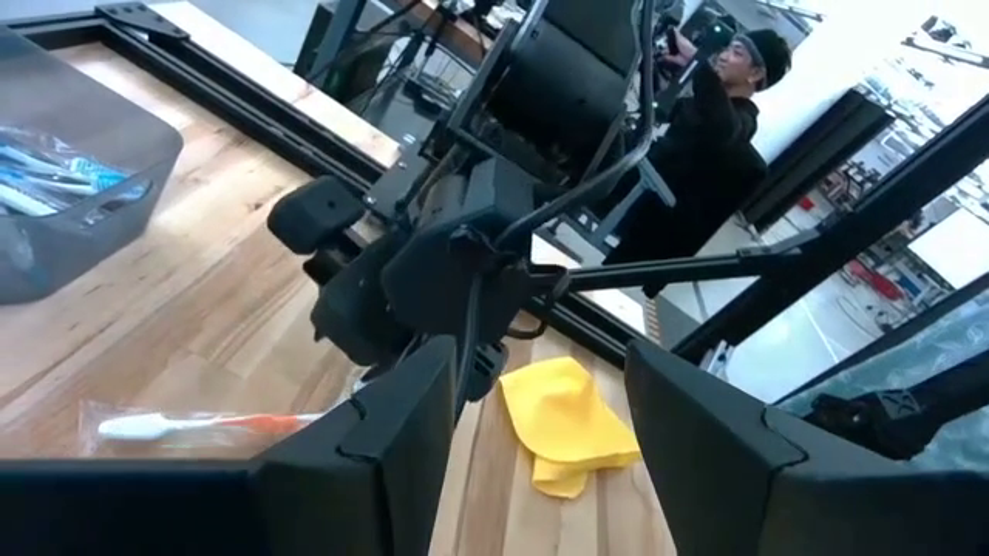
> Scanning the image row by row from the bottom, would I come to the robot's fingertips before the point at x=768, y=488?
no
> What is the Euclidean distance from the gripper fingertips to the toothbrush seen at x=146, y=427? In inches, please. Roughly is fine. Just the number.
11
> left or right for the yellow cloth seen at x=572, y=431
right
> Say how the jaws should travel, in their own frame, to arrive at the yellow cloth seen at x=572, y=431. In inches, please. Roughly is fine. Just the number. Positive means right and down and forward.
[2, 9, 11]
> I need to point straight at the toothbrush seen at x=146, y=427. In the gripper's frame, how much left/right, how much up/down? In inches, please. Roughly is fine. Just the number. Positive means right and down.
[-9, 5]
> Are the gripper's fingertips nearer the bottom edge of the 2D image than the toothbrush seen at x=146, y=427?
no
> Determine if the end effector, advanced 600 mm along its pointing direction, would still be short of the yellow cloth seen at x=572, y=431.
no
